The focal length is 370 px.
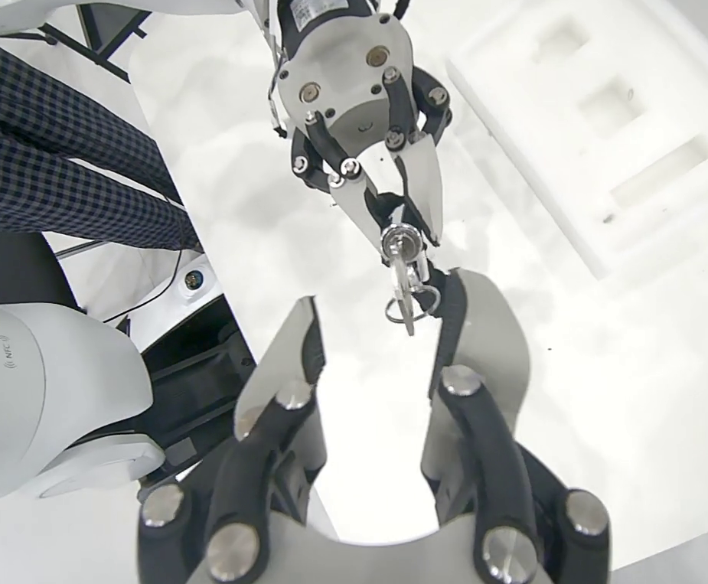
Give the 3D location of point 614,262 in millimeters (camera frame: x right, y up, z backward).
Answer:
(251, 30, -327)

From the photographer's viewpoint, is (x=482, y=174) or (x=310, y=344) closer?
(x=310, y=344)

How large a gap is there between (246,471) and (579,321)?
39.9cm

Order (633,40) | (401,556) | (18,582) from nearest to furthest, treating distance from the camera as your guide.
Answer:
1. (401,556)
2. (633,40)
3. (18,582)

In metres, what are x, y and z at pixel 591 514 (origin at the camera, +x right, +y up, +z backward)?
(0.045, -0.043, -0.063)

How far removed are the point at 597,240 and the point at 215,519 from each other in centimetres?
39.2

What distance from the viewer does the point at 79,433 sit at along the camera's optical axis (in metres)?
0.452

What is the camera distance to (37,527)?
1.535m

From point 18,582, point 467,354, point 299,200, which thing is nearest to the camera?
point 467,354

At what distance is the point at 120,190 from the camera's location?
913 mm

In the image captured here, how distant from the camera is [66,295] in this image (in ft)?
2.995

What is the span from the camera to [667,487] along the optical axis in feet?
1.070

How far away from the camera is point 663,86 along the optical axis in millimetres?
318

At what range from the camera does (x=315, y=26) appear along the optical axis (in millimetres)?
191

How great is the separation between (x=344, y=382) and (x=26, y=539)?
200.4 cm

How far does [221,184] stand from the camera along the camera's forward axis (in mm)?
558

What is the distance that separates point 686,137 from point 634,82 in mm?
75

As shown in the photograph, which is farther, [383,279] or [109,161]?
[109,161]

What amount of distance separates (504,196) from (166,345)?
2.794 ft

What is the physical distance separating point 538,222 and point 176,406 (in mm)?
851

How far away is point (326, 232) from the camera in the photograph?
0.491m

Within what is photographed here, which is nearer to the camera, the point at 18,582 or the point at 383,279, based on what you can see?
the point at 383,279

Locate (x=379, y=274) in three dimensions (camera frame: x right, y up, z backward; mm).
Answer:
(30, 22, -461)
